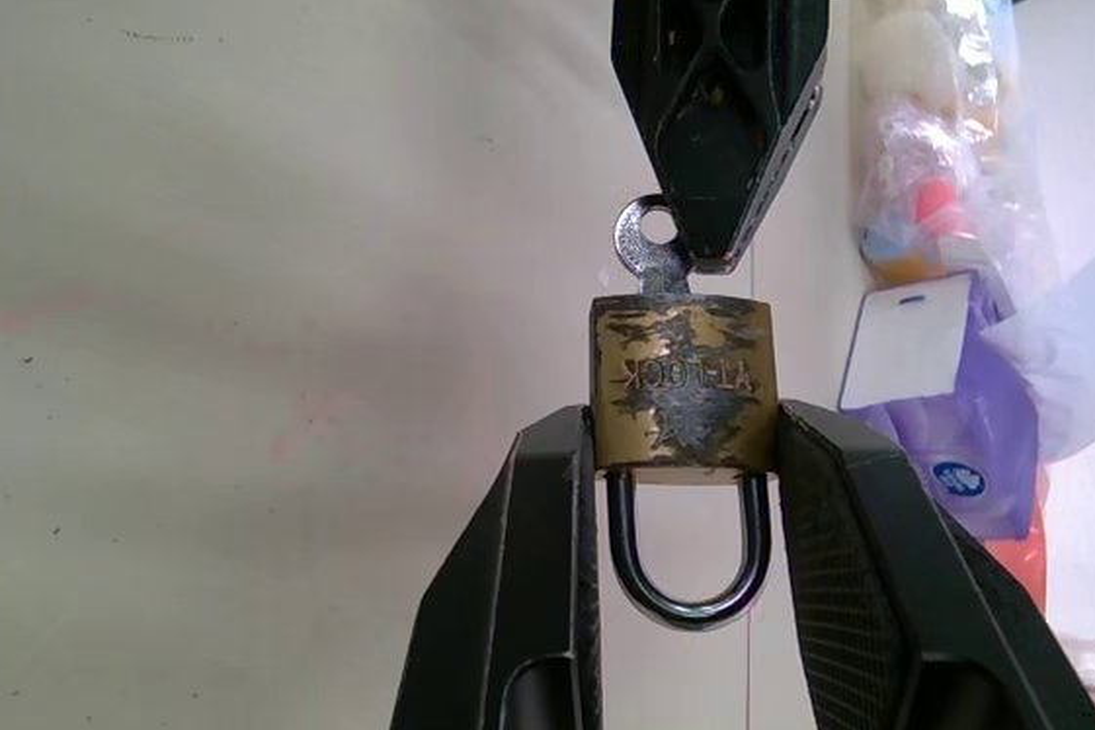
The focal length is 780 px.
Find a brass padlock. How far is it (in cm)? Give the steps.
Pixel: (684, 369)
Edges: (592, 389), (775, 389)
Apparent size = 775 - 592 = 183 px
Actual size ≈ 2.4 cm
Depth = focal length · actual size / apparent size = 780 · 2.4 / 183 = 10.2 cm
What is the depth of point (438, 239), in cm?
20.2
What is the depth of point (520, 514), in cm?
7.4
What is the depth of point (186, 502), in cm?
14.2
